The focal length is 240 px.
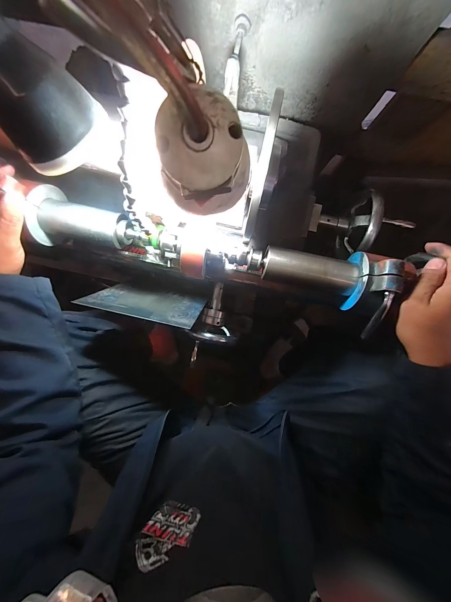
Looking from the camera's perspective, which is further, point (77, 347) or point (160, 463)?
point (77, 347)

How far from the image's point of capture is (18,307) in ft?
1.047

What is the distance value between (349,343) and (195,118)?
483 mm

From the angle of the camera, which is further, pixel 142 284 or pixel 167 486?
pixel 142 284

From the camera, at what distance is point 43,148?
19.7 cm

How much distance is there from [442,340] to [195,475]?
0.325 metres

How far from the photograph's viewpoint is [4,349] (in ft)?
0.996

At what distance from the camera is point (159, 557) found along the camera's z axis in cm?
20.6

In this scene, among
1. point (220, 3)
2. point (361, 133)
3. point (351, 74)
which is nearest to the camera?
point (220, 3)

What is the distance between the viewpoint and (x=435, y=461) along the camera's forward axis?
0.902 feet

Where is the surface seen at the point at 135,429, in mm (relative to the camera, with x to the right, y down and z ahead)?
(-160, 229, 428)

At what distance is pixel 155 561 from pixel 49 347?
28.3 cm

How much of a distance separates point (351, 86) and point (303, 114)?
0.106m

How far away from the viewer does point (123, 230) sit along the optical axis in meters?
0.325

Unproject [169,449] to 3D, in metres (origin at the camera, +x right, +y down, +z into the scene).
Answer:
(-0.083, 0.222, 0.357)

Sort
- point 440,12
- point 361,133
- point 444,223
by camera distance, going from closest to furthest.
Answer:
point 440,12, point 361,133, point 444,223

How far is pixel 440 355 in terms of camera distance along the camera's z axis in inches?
10.04

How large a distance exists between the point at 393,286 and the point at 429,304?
38 mm

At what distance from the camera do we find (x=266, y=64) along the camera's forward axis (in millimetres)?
436

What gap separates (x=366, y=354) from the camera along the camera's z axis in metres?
0.428

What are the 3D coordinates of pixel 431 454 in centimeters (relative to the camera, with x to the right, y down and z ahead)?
(23.8, 17.7, 27.7)

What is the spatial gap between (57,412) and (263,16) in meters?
0.655

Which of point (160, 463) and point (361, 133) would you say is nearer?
point (160, 463)
